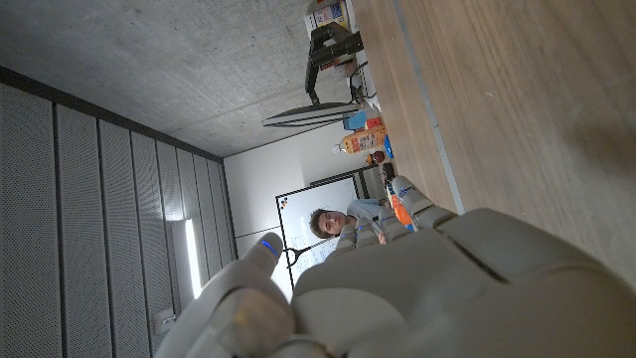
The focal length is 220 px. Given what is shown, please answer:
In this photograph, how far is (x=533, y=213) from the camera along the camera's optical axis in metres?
0.14

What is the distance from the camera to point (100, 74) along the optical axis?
1.17 meters

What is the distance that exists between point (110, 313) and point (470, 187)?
5.736ft

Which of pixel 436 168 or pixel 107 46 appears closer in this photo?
pixel 436 168

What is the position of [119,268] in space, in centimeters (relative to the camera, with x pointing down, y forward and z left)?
(42.5, 130.7, 118.3)

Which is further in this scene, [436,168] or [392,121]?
[392,121]

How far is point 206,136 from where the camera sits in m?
2.02

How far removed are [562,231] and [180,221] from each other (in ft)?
6.67

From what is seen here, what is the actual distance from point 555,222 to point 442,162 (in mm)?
143

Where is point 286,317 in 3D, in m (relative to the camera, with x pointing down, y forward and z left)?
(0.032, 0.060, 0.009)

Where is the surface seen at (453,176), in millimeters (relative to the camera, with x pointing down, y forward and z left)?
(-14, 243, -148)

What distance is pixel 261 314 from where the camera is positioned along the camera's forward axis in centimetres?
5.6

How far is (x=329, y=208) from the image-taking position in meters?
2.10

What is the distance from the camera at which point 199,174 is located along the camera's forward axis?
2.14 meters

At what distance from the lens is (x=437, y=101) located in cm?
24.0

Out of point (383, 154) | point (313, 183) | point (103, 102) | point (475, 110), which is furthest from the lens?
point (313, 183)

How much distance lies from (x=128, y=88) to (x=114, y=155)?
1.396 feet

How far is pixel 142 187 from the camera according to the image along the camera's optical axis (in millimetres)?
1557

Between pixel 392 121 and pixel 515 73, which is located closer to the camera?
pixel 515 73

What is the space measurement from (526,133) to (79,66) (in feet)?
5.67

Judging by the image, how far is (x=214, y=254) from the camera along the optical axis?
2.08 metres

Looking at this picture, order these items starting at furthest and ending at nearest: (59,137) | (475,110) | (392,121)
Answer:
(59,137) → (392,121) → (475,110)

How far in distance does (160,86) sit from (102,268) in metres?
1.02
